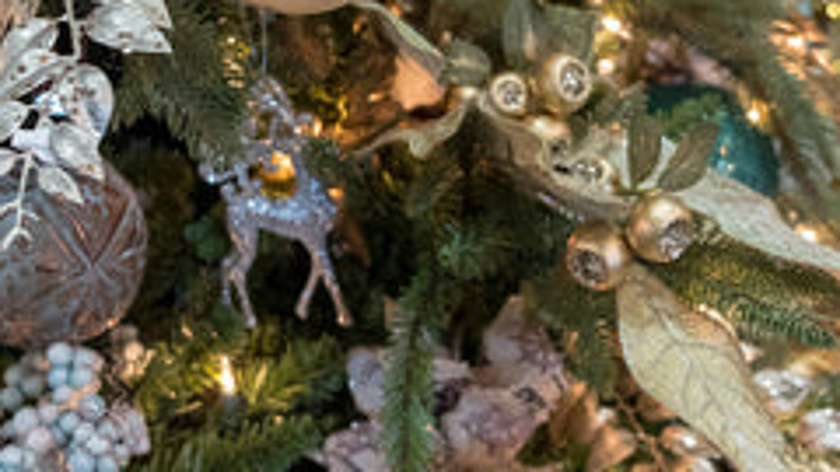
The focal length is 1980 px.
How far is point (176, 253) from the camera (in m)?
0.893
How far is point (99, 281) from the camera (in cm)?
72.8
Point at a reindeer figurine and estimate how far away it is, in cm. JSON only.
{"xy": [271, 208], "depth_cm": 80.5}
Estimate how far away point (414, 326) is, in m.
0.811
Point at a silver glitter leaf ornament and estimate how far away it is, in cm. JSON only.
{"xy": [50, 50], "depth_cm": 67.4}
